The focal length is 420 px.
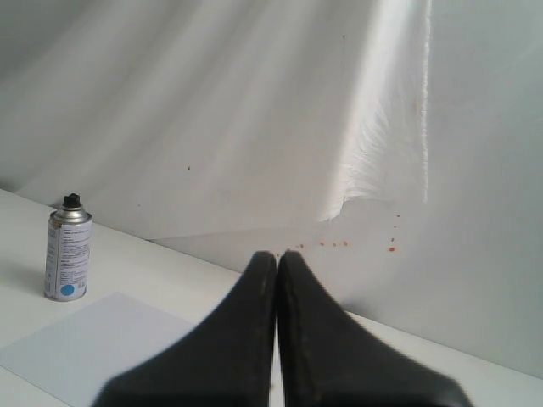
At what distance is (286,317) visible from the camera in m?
0.089

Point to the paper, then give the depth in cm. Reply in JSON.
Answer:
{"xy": [97, 343], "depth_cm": 57.4}

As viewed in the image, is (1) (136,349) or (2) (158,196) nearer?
(1) (136,349)

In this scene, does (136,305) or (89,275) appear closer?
(136,305)

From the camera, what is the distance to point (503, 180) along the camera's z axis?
0.637 m

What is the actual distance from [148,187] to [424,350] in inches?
24.13

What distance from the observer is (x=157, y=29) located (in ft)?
2.651

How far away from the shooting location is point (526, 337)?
669mm

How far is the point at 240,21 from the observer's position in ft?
2.427

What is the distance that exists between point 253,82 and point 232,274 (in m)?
0.377

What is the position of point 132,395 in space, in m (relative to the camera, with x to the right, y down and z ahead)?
(-0.016, 0.025, 0.050)

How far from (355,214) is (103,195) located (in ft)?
1.867

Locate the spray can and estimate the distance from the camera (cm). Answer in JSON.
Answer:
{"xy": [67, 253], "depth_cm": 63.6}

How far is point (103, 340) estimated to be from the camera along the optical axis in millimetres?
582

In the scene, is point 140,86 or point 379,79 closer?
point 379,79

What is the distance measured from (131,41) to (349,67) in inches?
17.51

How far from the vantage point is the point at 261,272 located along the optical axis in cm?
10.0

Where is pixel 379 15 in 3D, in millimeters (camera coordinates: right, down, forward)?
(164, -259, 636)

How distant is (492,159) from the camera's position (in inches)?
25.07
